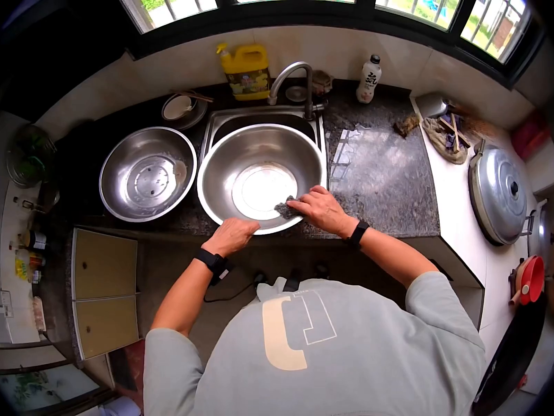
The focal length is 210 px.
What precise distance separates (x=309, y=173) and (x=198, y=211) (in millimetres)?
345

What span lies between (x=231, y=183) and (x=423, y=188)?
614 millimetres

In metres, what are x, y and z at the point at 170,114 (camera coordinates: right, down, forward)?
(-0.368, -0.325, 0.627)

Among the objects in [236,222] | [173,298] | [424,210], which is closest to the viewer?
[173,298]

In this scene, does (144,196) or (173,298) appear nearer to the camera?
(173,298)

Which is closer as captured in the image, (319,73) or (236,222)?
(236,222)

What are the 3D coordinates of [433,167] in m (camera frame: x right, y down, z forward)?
(0.546, -0.139, 0.586)

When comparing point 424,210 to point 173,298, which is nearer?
point 173,298

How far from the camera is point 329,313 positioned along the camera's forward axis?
0.229m

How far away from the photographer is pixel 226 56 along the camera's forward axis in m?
0.518

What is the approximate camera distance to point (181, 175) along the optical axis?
640 mm

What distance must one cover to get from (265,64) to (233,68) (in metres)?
0.100

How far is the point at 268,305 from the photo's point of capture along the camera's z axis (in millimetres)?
265

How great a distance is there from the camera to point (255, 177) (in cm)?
64.6

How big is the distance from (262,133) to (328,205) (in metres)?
0.259

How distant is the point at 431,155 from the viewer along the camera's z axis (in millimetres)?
597

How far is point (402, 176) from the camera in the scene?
0.593m

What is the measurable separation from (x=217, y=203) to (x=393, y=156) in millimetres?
565

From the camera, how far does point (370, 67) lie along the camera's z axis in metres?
0.512

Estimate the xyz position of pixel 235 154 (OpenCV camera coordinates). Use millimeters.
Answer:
(-113, -147, 563)

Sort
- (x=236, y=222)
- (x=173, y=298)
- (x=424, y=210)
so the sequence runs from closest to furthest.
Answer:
(x=173, y=298) < (x=236, y=222) < (x=424, y=210)

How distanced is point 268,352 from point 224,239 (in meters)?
0.271

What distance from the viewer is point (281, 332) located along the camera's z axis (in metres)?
0.214
